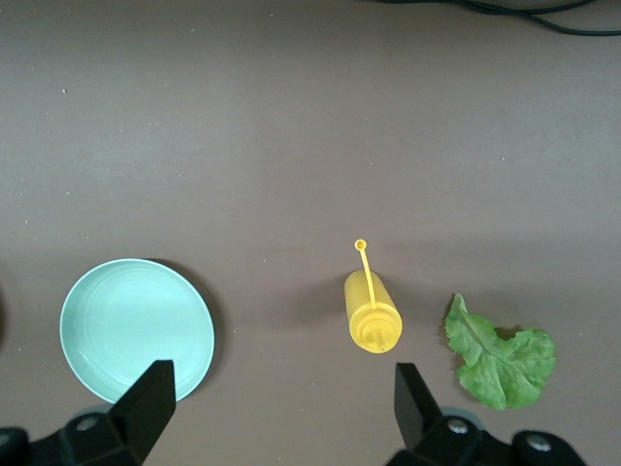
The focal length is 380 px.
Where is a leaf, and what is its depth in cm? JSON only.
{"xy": [506, 373], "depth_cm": 47.2}
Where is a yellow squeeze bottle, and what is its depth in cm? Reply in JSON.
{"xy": [375, 325], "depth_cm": 32.7}
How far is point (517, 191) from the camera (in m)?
0.45
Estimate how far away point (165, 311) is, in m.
0.48
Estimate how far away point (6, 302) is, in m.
0.50
